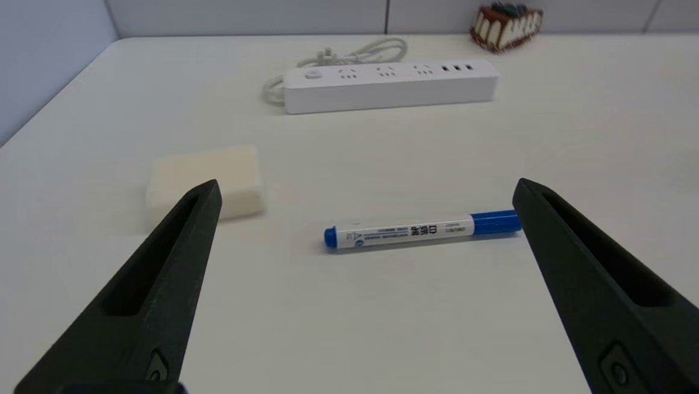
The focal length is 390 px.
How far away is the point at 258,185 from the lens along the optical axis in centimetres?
29.2

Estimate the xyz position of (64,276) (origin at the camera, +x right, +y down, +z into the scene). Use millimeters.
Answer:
(-195, 54, 259)

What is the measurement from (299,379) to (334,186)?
166 mm

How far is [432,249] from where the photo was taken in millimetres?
281

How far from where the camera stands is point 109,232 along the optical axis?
290 mm

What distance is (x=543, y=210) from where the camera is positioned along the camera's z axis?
0.348 ft

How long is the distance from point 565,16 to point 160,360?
2.324ft

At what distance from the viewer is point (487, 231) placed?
284 millimetres

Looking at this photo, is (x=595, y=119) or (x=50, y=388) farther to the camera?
(x=595, y=119)

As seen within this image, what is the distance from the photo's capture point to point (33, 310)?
239 millimetres

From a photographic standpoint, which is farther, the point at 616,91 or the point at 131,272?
the point at 616,91

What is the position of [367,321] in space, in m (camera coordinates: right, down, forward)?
(0.011, 0.077, 0.236)

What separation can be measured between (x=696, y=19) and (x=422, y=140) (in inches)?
21.77

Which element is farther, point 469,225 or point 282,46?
point 282,46

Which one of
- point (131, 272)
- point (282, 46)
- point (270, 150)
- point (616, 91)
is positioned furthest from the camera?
point (282, 46)

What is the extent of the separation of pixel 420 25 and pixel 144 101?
40.8 centimetres

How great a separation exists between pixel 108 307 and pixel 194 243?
2.6 centimetres

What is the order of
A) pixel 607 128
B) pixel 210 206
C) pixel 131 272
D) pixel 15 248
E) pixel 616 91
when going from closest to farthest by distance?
1. pixel 131 272
2. pixel 210 206
3. pixel 15 248
4. pixel 607 128
5. pixel 616 91

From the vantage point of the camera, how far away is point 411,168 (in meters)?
0.353

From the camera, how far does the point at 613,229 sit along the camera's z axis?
29.7cm

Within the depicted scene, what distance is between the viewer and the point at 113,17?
573 mm

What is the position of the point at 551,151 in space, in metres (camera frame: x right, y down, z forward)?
(0.192, -0.044, 0.374)
